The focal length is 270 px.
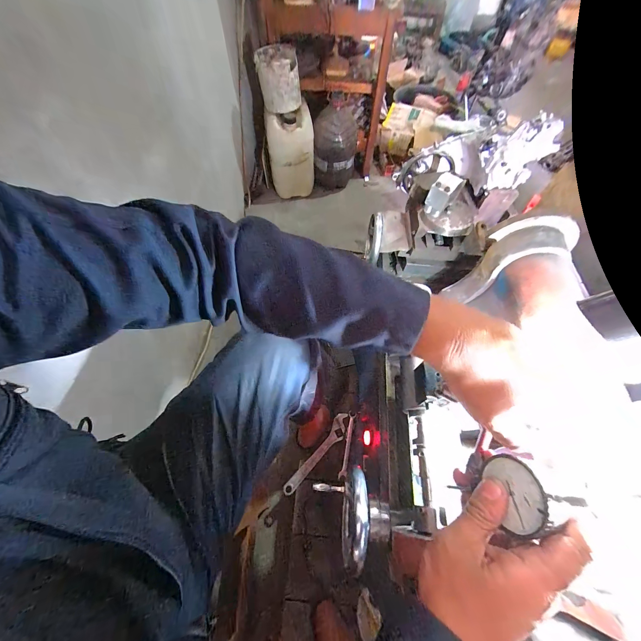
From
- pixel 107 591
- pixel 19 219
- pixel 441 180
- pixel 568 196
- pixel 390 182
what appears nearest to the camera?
pixel 19 219

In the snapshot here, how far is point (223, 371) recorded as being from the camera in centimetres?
41.9

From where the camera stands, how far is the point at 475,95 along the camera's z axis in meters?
1.914

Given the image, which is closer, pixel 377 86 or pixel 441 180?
pixel 441 180

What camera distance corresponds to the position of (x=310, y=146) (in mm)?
1468

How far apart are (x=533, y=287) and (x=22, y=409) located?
566 mm

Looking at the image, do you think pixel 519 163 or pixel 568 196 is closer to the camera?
pixel 568 196

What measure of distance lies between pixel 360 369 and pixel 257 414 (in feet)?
1.452

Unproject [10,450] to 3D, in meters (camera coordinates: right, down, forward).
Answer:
(-0.192, 0.080, 0.168)

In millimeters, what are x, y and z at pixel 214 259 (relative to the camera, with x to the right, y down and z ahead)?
(-92, -53, 237)

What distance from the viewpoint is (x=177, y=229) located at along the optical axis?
0.220 meters

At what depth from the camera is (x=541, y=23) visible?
4.814ft

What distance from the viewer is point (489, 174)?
1410 mm

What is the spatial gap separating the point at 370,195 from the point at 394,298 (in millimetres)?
1765

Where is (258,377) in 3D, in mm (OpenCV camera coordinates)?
(-98, 91, 429)

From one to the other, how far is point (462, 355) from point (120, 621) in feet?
1.127

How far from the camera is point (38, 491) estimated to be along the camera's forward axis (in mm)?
169

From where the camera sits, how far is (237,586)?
657mm

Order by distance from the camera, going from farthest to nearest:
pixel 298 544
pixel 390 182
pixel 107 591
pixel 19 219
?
1. pixel 390 182
2. pixel 298 544
3. pixel 107 591
4. pixel 19 219

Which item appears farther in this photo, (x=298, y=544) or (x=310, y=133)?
(x=310, y=133)

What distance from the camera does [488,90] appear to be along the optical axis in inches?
74.76

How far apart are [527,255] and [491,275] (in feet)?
0.200
